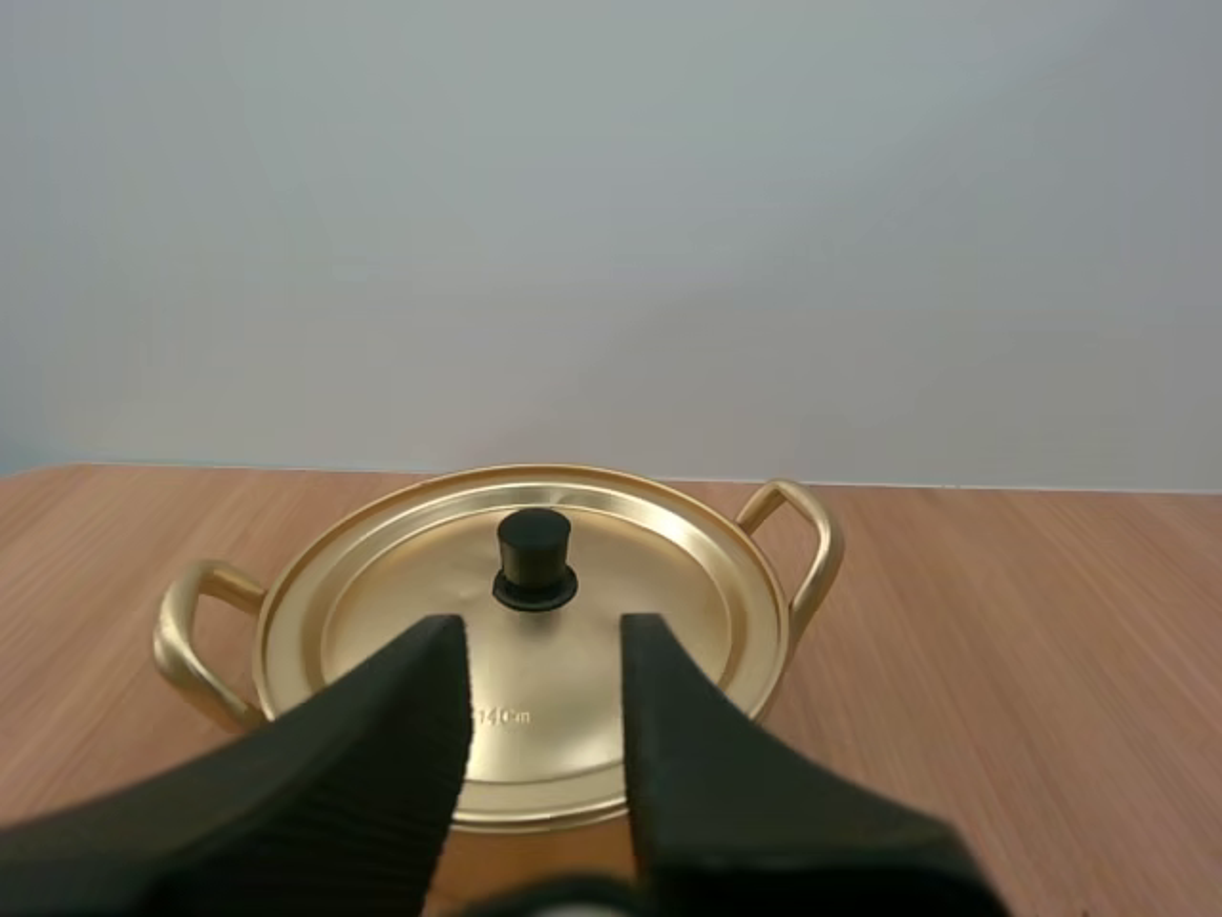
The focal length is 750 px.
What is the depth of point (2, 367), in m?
0.417
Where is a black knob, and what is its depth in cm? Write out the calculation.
Pixel: (537, 558)
Edge pixels: (535, 507), (535, 610)
Span in pixels = 610 - 507 = 103 px
Real span ≈ 3.2 cm
Distance = focal length × real span / span in pixels = 750 × 3.2 / 103 = 23.3 cm
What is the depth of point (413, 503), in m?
0.294
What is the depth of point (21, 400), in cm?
42.7
